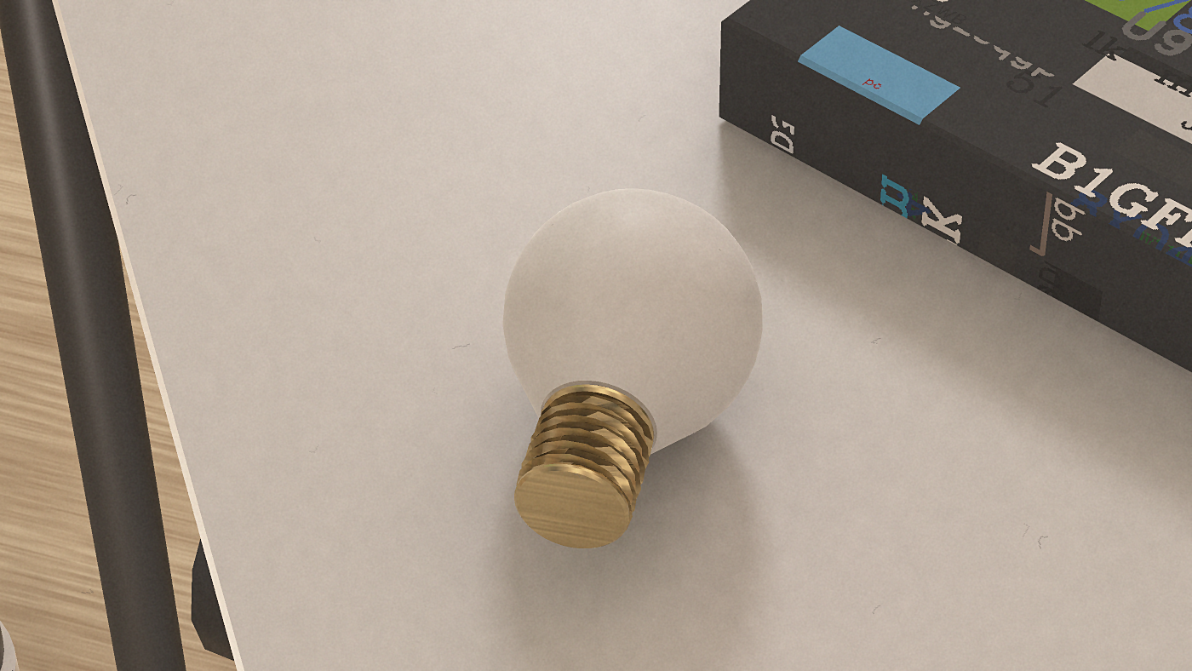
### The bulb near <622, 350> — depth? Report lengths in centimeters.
Seen from the camera, the bulb near <622, 350> lies at a depth of 43.4 cm.

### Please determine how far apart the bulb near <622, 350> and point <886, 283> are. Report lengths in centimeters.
The distance from the bulb near <622, 350> to point <886, 283> is 6.8 cm.

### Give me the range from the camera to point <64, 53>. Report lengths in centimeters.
The distance between the camera and point <64, 53> comes out to 61.3 cm.

